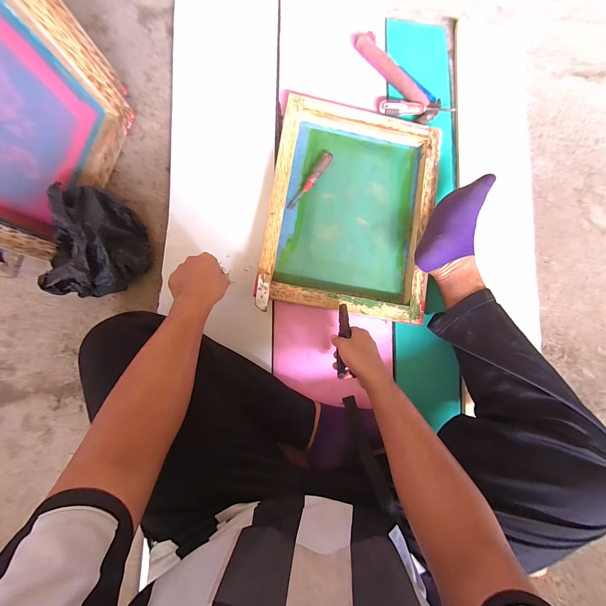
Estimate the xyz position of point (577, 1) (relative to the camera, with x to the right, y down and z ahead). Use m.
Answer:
(0.733, -0.806, 0.752)

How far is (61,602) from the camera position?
0.656 ft

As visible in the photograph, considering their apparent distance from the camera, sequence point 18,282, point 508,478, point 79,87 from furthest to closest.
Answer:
point 18,282 > point 79,87 > point 508,478

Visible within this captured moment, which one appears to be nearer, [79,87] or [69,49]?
[69,49]

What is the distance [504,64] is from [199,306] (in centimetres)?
101.6

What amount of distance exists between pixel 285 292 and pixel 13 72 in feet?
1.789

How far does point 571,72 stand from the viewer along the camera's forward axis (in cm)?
76.0

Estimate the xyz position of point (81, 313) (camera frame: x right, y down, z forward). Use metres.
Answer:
(-0.458, 0.021, 0.582)

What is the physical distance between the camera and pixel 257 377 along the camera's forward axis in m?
0.547

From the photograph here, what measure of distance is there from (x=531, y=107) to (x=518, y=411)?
0.785 metres

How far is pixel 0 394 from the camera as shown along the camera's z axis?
54.7 cm

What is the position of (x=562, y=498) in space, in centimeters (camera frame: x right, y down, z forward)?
(37.4, 28.1, 40.6)

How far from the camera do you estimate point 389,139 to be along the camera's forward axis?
67.1cm

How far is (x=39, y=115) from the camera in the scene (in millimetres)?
475

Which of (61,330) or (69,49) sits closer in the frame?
(69,49)

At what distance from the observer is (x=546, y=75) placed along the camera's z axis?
756mm

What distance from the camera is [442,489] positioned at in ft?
1.085

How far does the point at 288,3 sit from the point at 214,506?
1.066 meters

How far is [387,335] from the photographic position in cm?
64.1

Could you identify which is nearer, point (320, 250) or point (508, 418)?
point (508, 418)

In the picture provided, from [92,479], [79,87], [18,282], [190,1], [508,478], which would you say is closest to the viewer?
[92,479]

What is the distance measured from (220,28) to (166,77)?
0.554ft

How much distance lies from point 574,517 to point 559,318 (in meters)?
0.467
